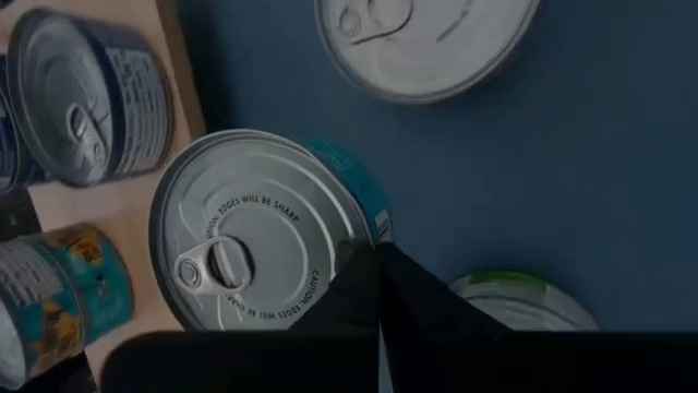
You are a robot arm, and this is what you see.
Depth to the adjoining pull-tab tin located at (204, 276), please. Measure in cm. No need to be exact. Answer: The adjoining pull-tab tin located at (204, 276) sits about 12 centimeters away.
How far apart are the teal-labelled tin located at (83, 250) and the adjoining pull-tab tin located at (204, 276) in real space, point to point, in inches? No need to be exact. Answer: Best guess: 6 inches.
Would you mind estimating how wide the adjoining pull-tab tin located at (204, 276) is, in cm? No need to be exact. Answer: 2 centimeters or so.
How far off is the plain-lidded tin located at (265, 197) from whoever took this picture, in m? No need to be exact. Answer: Roughly 0.11 meters.
